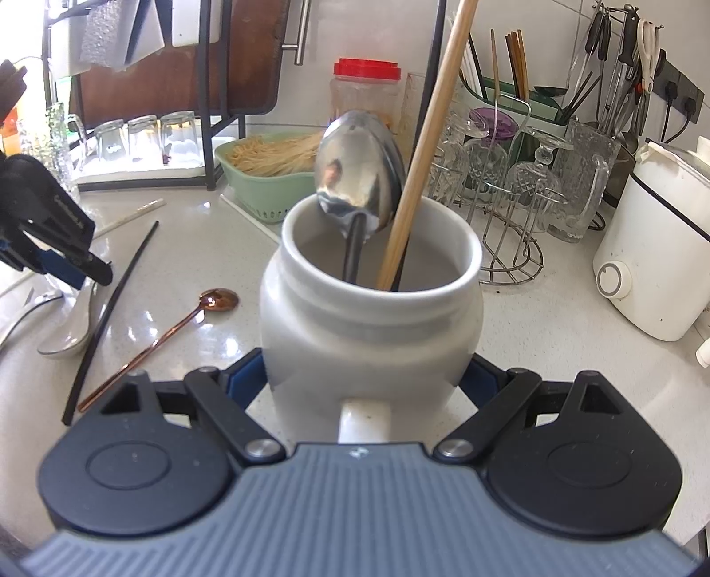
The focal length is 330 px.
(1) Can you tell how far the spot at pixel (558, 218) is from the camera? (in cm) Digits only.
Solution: 36.1
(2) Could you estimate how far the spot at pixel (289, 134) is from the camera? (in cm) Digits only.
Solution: 39.0
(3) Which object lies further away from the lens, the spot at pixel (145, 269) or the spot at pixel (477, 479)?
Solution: spot at pixel (145, 269)
